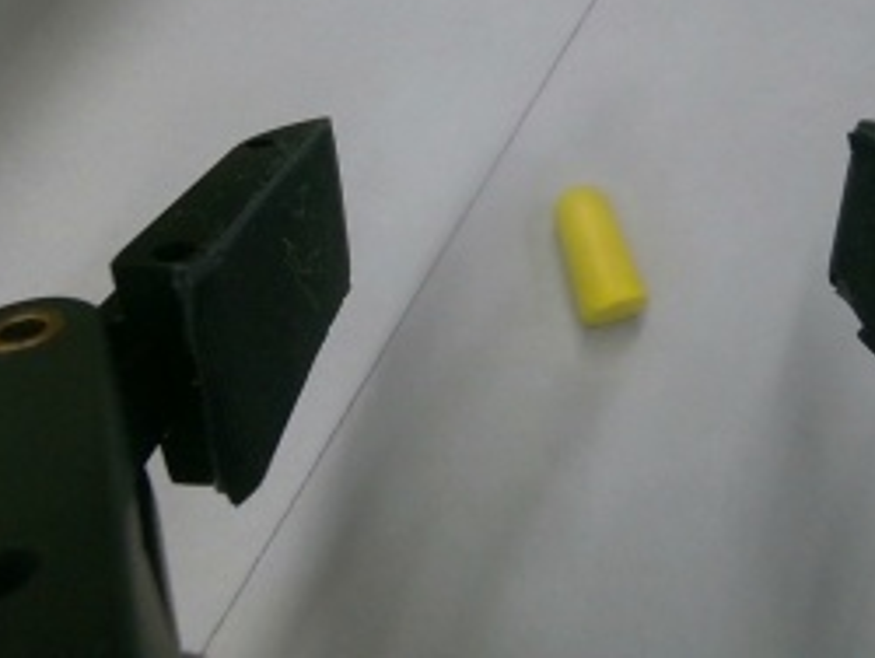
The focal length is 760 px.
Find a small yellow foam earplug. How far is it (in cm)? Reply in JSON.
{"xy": [607, 285], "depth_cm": 13.0}
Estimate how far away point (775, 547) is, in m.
0.129
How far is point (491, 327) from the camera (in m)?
0.137
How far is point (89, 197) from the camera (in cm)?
13.9
